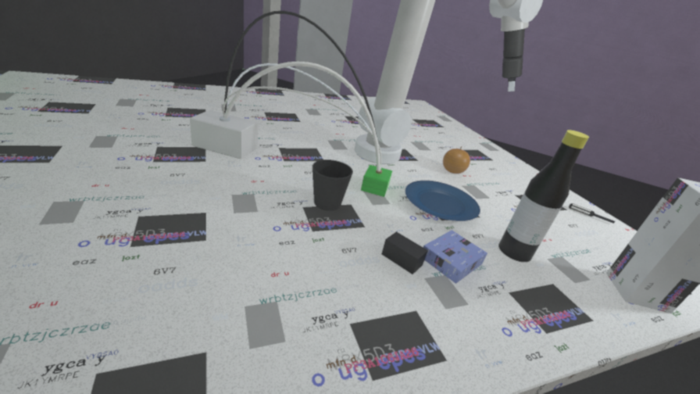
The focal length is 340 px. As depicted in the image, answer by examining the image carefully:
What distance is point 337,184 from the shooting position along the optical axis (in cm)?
60.0

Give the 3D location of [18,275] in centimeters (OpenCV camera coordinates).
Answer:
(-40.2, 9.5, 40.8)

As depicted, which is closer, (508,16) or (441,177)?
(441,177)

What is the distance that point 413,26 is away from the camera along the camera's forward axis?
2.380 feet

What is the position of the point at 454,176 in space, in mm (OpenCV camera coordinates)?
(269, -53, 869)

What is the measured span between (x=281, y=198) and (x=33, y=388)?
41.1cm

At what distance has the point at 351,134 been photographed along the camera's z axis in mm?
1004

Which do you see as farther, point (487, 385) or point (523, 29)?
point (523, 29)

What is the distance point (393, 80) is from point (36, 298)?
718 millimetres

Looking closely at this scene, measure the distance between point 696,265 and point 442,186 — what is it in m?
0.429

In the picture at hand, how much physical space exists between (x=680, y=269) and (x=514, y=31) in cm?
74.6

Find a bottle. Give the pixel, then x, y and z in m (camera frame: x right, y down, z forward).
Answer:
[541, 201], at (0.308, 0.007, 0.540)

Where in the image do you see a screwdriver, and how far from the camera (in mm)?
[587,212], 792 mm

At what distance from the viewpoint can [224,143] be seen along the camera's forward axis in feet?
2.451

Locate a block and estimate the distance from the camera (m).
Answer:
[404, 252], 0.521 m

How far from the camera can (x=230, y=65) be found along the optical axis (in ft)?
2.411

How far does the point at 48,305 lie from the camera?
1.253 feet

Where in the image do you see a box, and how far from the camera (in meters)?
[454, 256], 0.539 meters

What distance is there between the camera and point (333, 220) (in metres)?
0.613

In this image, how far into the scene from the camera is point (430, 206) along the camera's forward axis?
0.706 m

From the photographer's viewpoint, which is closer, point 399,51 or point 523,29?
point 399,51
